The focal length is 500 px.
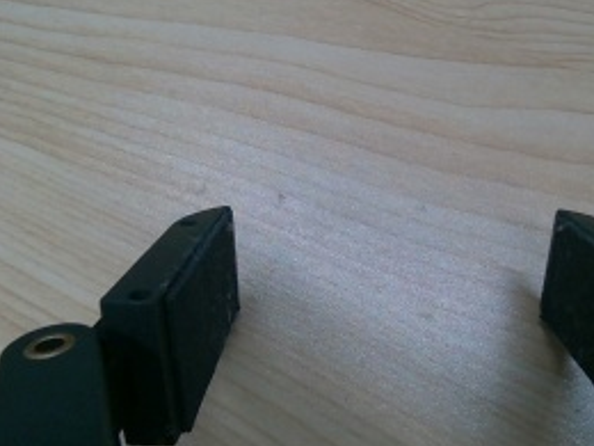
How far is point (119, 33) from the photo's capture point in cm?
15.1

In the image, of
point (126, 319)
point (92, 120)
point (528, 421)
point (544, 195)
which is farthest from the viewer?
point (92, 120)

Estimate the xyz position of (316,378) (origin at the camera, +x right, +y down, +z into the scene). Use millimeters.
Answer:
(4, 31, 99)

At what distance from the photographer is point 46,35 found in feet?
0.50

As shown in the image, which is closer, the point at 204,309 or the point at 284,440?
the point at 204,309

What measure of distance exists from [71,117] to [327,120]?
6.7cm

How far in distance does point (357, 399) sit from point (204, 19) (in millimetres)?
117

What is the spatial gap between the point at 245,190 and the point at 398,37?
0.214 feet

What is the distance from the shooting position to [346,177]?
0.12 meters

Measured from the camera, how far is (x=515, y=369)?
0.10 metres

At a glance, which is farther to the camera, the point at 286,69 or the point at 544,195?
the point at 286,69

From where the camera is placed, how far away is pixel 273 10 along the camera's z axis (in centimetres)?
15.1

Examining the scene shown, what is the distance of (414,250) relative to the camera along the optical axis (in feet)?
0.36

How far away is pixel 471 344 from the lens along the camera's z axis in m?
0.10

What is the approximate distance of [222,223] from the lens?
8.4 cm

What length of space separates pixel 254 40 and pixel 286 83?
0.79 inches

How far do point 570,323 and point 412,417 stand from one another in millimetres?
34

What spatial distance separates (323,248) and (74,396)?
68 millimetres

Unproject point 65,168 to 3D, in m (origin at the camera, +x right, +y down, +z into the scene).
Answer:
(-0.057, -0.014, 0.129)

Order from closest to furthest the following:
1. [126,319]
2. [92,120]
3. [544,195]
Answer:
1. [126,319]
2. [544,195]
3. [92,120]

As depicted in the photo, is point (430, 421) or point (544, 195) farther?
point (544, 195)

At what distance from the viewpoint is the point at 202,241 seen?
0.08 meters

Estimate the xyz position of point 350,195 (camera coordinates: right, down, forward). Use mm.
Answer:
(13, -7, 118)
